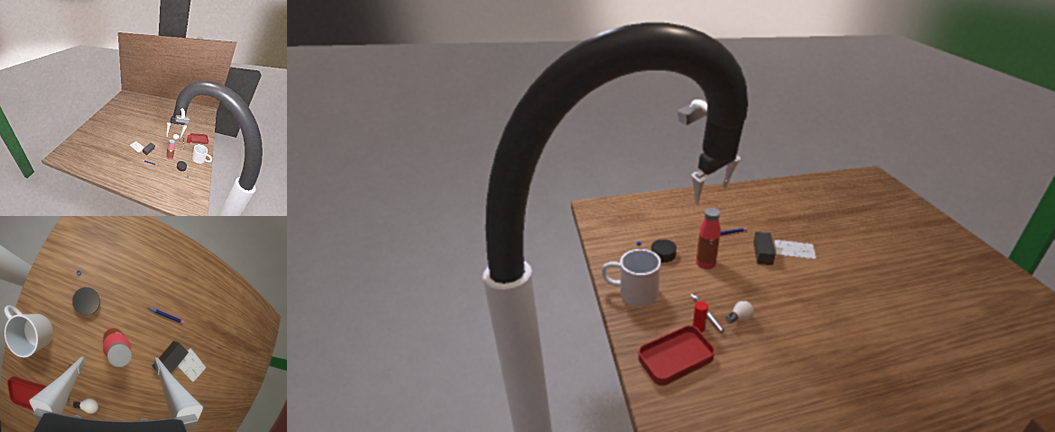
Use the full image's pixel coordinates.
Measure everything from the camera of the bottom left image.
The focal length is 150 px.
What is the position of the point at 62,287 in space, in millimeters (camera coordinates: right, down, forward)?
(-169, -73, 268)

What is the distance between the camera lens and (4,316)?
2.430 ft

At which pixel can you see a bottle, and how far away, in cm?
[118, 349], 18.0 cm

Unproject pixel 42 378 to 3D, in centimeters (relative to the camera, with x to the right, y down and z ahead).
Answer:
(-22.8, 13.4, 27.0)

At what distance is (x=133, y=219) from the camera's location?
0.956 feet

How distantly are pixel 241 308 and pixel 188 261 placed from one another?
23.3cm

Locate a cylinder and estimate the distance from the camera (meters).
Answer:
[85,301], 0.263 meters

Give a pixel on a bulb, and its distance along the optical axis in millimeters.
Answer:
(87, 406), 270 millimeters

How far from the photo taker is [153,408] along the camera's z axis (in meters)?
0.346

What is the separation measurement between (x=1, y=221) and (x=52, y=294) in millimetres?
1366

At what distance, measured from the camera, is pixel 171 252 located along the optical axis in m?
0.323

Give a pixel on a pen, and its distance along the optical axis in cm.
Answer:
[167,315], 32.3 cm

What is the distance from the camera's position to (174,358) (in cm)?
31.2

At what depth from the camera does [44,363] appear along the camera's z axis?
0.270 meters

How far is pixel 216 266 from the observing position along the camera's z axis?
36.2 centimetres

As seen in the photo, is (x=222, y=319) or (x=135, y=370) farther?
(x=222, y=319)

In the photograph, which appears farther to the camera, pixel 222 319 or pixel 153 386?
pixel 222 319

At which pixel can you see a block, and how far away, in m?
(173, 356), 0.310 m

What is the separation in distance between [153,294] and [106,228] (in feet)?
0.616

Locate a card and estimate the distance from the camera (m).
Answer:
(192, 365), 0.361 m

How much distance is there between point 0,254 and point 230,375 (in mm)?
746

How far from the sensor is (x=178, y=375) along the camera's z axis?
35.4 cm
